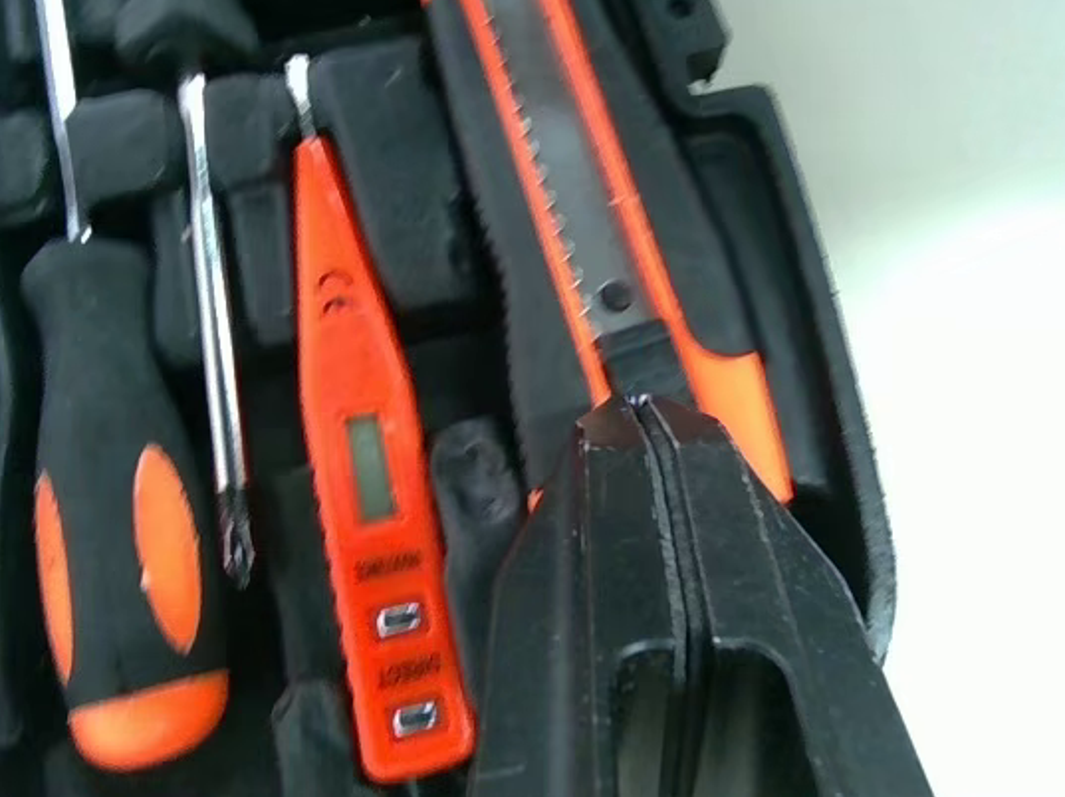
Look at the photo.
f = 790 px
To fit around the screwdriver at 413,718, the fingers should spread 1.7 cm.
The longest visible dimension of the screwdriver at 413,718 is 12.3 cm.
